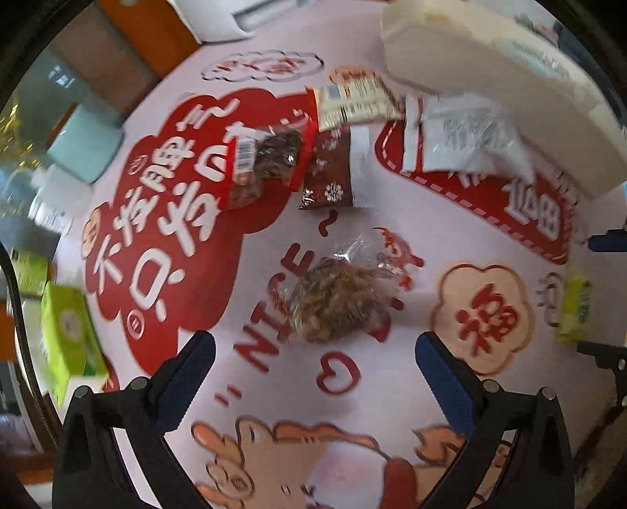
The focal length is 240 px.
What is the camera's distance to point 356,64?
0.211 meters

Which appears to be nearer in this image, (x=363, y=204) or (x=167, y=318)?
(x=363, y=204)

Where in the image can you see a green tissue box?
[69,333]

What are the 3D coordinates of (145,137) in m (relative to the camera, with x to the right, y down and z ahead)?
(-0.248, -0.190, 0.257)

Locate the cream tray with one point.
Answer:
(490, 82)

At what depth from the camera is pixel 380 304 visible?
15.0cm

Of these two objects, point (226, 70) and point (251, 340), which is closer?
point (251, 340)

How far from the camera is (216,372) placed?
159mm

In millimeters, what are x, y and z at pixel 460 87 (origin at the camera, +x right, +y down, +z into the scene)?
(143, -171, 150)

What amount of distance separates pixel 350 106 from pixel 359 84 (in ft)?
0.117

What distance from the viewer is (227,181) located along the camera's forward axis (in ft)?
0.645

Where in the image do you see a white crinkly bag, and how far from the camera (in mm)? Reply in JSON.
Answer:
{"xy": [463, 135], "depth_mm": 132}

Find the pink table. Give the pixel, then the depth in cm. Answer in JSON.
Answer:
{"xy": [392, 399], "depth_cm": 13.3}

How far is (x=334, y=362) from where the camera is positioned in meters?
0.147

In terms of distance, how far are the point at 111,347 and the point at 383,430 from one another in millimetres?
275

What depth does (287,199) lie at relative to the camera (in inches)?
7.07

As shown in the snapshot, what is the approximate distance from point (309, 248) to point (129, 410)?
14.3 centimetres

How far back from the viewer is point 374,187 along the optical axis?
0.169 metres

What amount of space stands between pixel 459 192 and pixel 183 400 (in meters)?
0.214

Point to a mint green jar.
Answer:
(84, 143)

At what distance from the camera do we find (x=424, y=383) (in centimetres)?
13.2

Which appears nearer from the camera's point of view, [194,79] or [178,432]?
[178,432]
